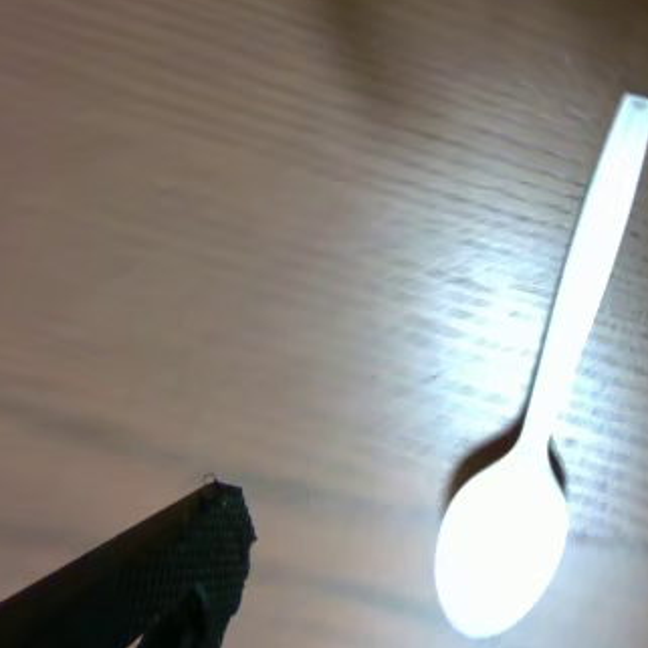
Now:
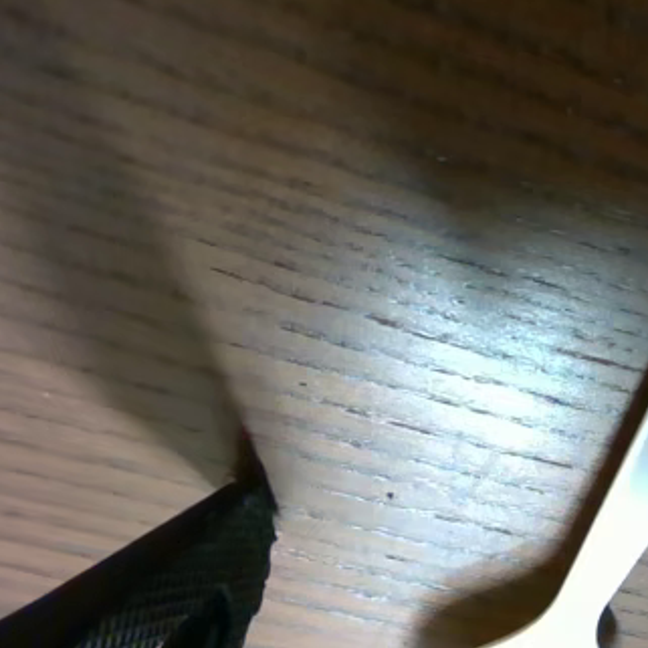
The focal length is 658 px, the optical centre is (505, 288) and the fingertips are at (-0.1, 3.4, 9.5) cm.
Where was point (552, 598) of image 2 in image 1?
[518, 436]
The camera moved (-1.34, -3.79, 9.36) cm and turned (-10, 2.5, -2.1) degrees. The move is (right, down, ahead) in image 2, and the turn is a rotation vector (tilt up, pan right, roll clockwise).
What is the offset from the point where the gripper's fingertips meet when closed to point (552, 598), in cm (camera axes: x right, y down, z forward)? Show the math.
In image 1: (518, 436)
Lens distortion: small
With the camera's turn undone = (518, 436) rotated by (10, -2.5, 2.1) degrees = (486, 319)
Parallax in y = 319 - 598 = -279 px
Pixels from centre = 319 - 288 = 31 px
Depth = (focal length * move down - pixels from centre * move ahead) / parallax = (658 * (-3.79) - 31 * 9.36) / (-279) = (-2493.82 - 290.16) / (-279) = -2783.98 / (-279) = 10.0 cm
Right of the camera = (x - centre x) * depth / focal length = (552 - 505) * 10.0 / 658 = 0.7 cm
Down from the camera = (y - centre y) * depth / focal length = (598 - 288) * 10.0 / 658 = 4.7 cm
Offset = (right, down, depth) - fingertips = (0.7, 4.7, 10.0) - (-0.1, 3.4, 9.5) = (0.8, 1.3, 0.5) cm
Would closing now pinch that exact spot? maybe
